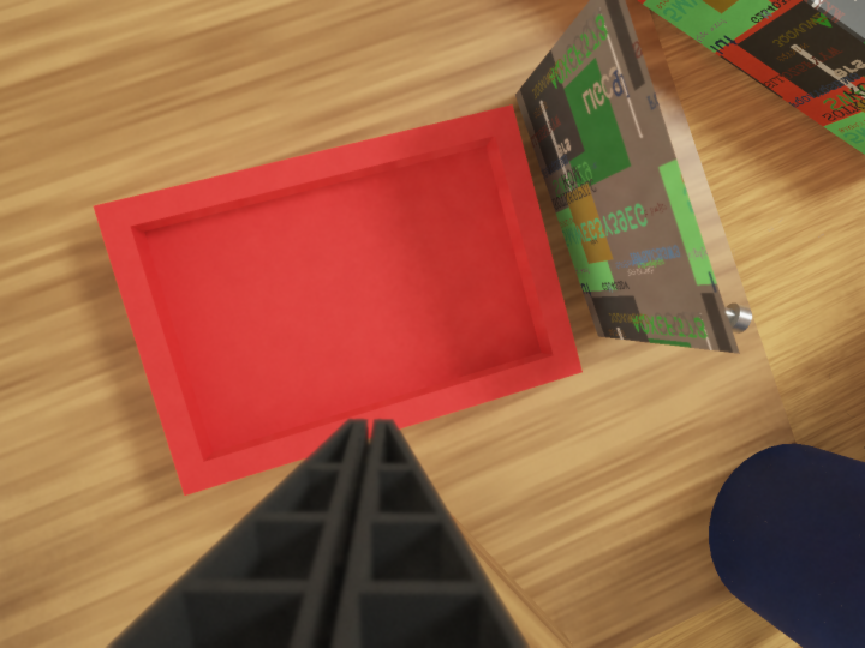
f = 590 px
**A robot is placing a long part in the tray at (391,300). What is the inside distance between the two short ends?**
0.124 metres

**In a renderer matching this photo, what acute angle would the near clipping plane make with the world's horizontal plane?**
8 degrees

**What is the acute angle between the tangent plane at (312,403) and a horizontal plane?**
0 degrees

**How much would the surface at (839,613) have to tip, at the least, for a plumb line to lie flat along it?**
0 degrees

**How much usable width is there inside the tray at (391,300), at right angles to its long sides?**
0.080 metres

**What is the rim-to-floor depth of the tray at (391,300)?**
0.013 metres

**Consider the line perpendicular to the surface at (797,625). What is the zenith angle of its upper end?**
89 degrees

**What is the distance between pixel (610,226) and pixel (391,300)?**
0.080 metres

